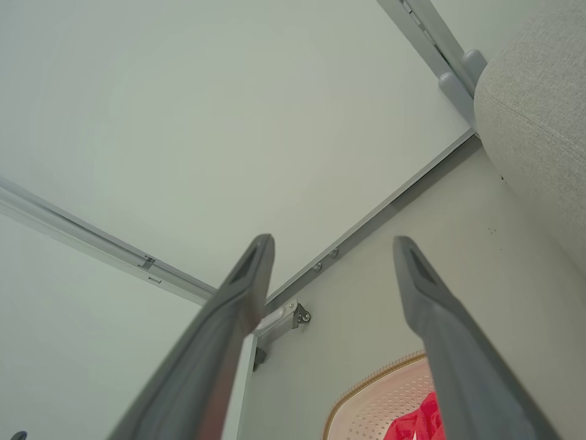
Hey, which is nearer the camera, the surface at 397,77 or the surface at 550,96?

the surface at 550,96

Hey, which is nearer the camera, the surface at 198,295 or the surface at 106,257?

the surface at 106,257

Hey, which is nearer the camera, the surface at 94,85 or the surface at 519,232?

the surface at 519,232

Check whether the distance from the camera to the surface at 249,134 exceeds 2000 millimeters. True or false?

false

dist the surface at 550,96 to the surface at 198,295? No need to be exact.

1019 millimeters

